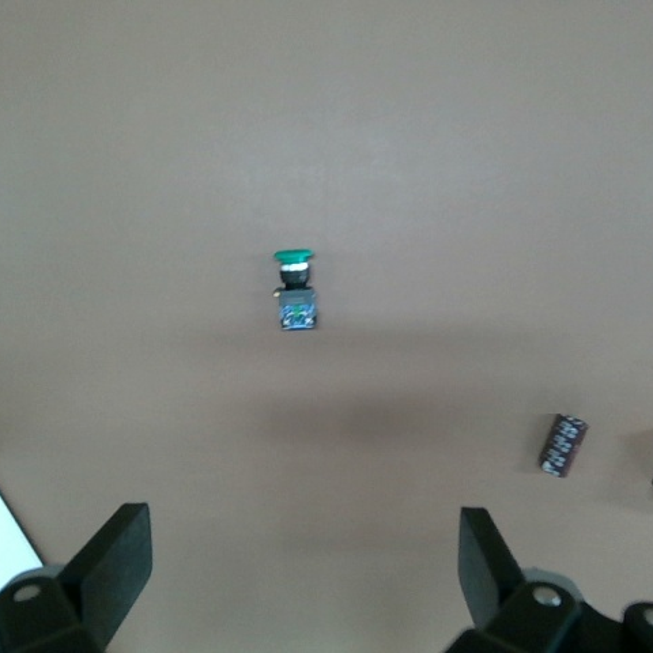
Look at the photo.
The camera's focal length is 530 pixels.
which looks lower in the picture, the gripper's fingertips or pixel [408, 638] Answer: pixel [408, 638]
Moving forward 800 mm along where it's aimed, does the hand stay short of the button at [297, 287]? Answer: nope
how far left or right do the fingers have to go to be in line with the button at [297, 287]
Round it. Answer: left: 3 cm
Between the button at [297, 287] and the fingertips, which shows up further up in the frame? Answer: the button at [297, 287]
